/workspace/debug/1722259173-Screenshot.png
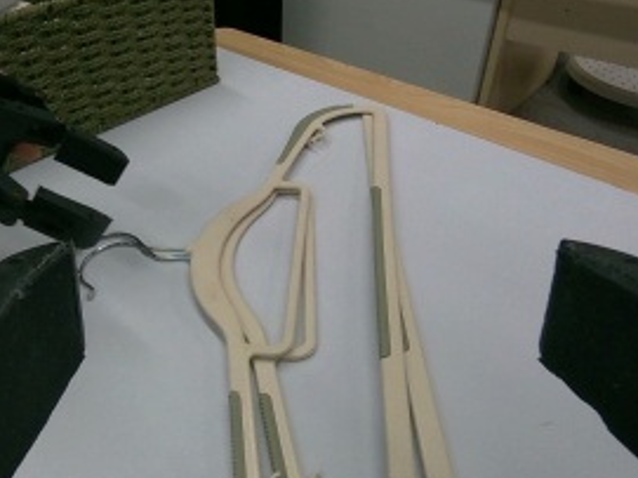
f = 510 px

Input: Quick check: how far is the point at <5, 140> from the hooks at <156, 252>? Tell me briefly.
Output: About 11.3cm, straight-line.
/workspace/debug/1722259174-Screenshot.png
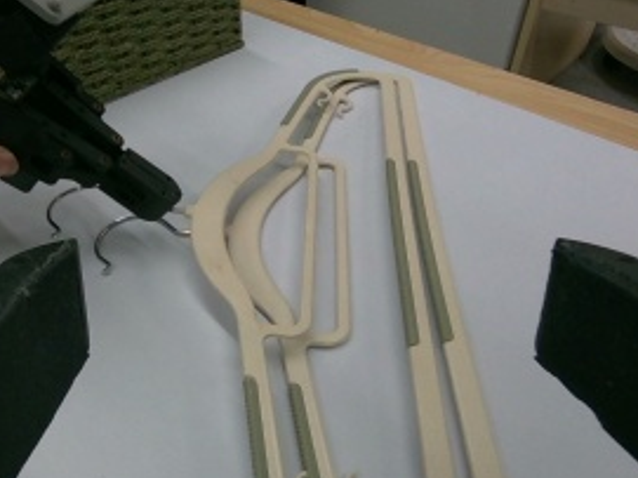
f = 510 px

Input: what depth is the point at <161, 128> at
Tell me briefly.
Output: The point at <161, 128> sits about 39.4cm away.
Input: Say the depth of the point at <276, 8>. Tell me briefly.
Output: Roughly 60.8cm.
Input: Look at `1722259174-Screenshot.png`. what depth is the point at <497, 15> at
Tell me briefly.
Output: 141.1cm or so.
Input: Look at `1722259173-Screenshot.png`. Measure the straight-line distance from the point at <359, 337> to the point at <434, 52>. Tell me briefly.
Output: It's about 141.9cm.
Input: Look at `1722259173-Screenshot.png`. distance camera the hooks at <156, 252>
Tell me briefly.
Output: Estimated at 33.3cm.
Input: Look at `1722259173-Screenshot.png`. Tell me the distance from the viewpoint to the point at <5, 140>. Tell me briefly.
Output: Roughly 27.5cm from the viewpoint.
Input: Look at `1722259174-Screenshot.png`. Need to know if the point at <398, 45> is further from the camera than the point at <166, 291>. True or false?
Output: true
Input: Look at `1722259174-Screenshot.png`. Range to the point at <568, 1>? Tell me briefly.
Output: I'd say 132.2cm.
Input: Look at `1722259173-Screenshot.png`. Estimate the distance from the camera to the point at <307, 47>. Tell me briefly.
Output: The depth is 174.4cm.
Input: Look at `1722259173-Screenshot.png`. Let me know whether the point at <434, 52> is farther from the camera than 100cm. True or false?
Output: true
